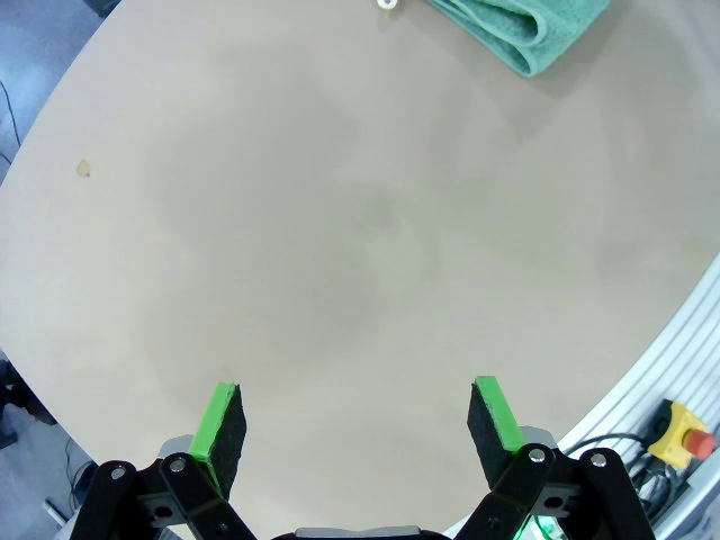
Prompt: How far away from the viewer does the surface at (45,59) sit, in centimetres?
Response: 110.4 cm

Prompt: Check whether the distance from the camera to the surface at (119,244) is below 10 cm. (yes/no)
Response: no

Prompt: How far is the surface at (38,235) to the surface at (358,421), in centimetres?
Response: 36.3 cm

